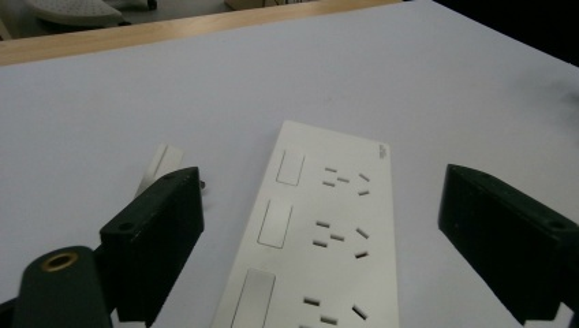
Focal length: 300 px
**Question:** How far into the scene is pixel (x=157, y=18), counting from the camera? Reply in plain English.
**Answer:** 1649 millimetres.

**Question:** Give the pixel coordinates of the strip. If something is missing from the image, reply "n/a".
**Answer:** (x=328, y=198)

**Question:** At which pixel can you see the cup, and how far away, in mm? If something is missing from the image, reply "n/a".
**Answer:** n/a

**Question:** Camera distance of pixel (x=400, y=92)? Reply in plain English.
**Answer:** Looks like 333 millimetres.

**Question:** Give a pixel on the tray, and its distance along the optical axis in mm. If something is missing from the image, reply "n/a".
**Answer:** n/a

